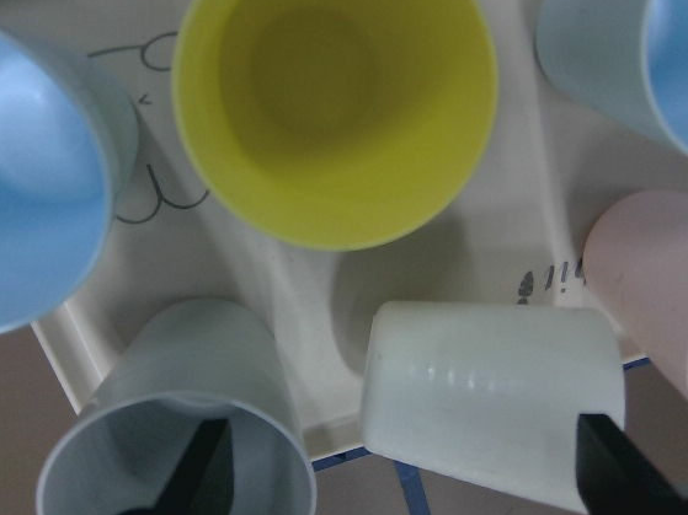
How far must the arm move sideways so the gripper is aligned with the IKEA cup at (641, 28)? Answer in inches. The lateral offset of the IKEA cup at (641, 28) from the gripper fingertips is 2.2 inches to the right.
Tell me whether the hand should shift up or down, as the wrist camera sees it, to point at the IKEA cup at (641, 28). Seen from the hand camera, aiming at the IKEA cup at (641, 28) calls for a shift up.
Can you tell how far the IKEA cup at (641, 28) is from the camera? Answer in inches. Relative to the camera, the IKEA cup at (641, 28) sits at a depth of 5.4 inches.
